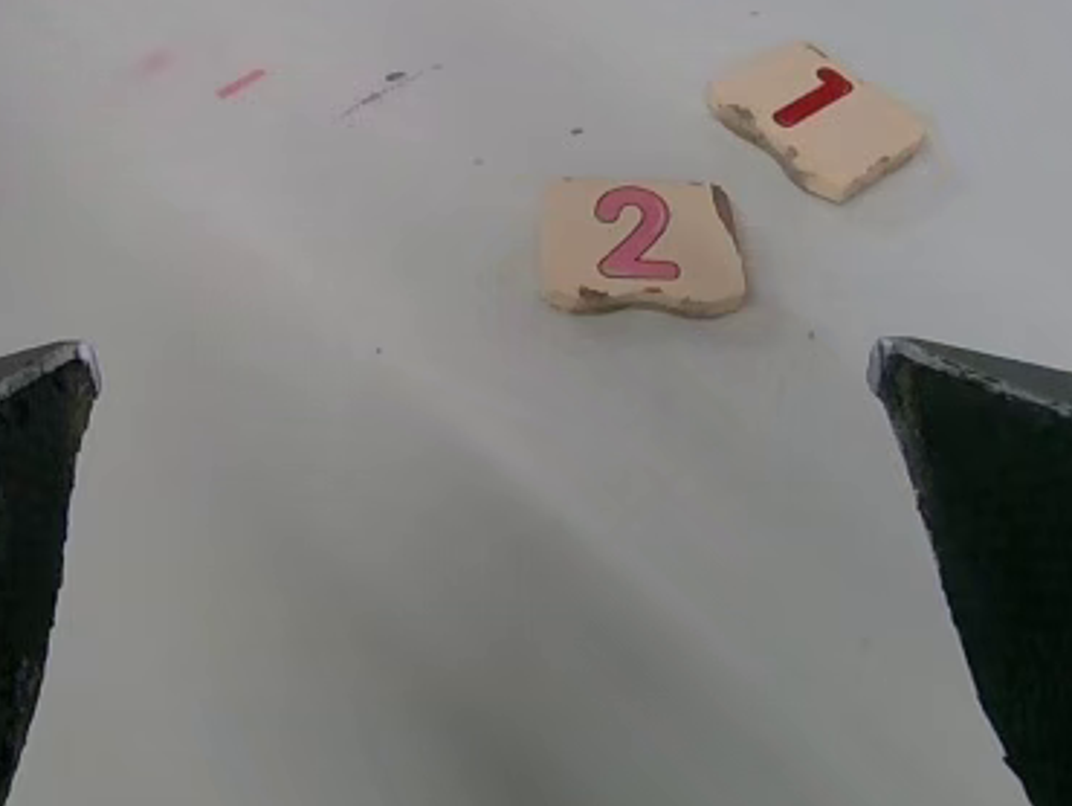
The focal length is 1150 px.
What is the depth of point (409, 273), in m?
0.20
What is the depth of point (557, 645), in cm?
15.8
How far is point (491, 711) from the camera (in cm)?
15.2
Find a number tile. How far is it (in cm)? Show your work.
Location: (830, 126)
Opposite edges: (750, 62), (885, 172)
Size in pixels = √((885 − 750)² + (172 − 62)²) = 174 px
Physical size ≈ 3.5 cm
Depth = focal length × physical size / size in pixels = 1150 × 3.5 / 174 = 23.1 cm
